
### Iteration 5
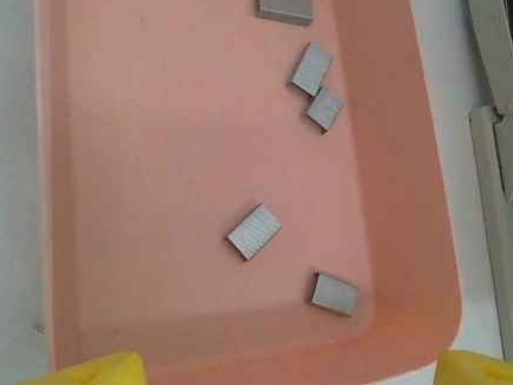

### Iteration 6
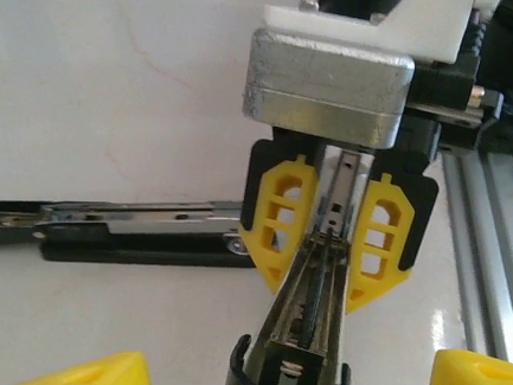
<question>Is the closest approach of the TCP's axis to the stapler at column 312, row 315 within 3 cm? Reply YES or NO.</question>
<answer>YES</answer>
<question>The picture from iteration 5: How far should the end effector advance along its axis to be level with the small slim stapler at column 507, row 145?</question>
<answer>14.3 cm</answer>
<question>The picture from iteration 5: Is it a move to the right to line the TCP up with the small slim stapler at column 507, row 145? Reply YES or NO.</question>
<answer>YES</answer>
